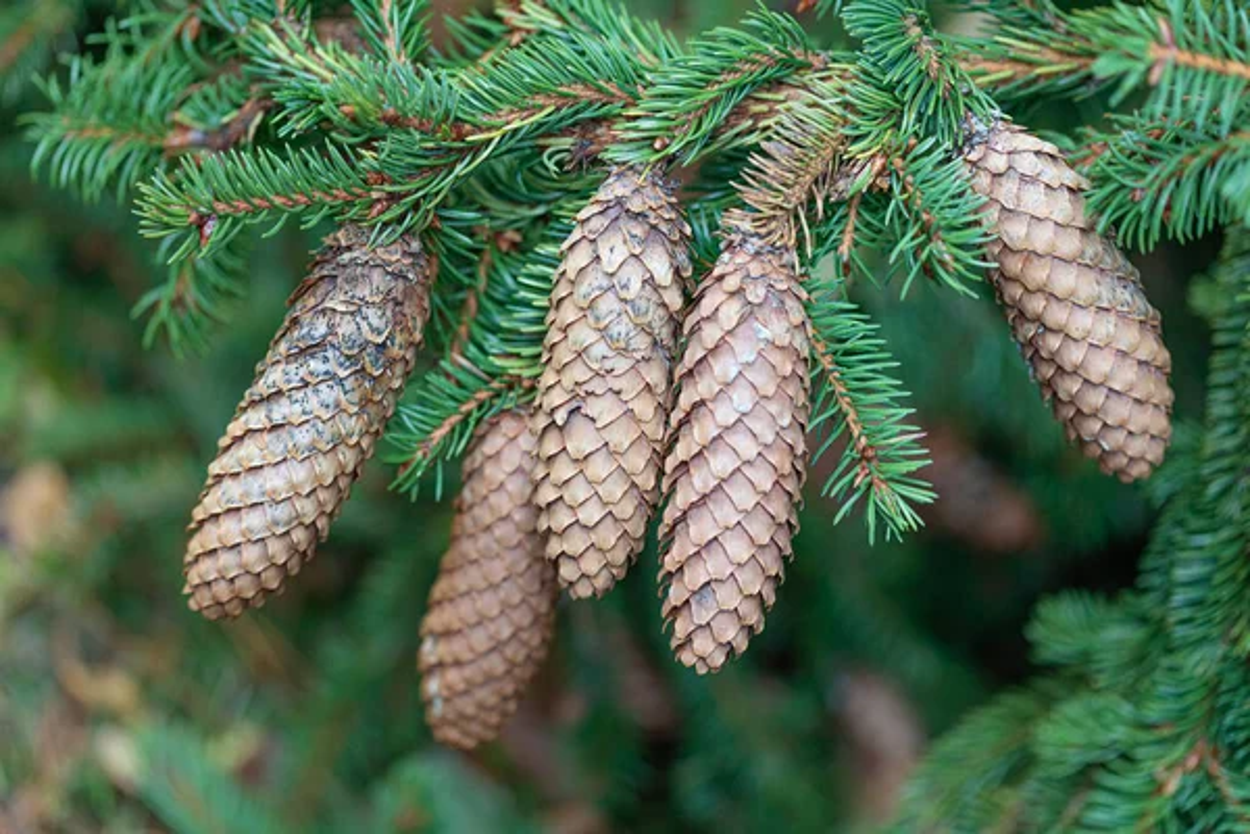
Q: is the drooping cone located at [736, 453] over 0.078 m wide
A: Nope
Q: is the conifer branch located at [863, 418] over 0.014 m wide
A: Yep
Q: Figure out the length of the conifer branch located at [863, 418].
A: 0.072 m
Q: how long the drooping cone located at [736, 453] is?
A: 0.109 m
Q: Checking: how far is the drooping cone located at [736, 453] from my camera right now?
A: 0.405 m
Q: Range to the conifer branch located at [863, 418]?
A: 0.430 m
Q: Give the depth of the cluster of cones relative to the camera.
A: 0.415 m
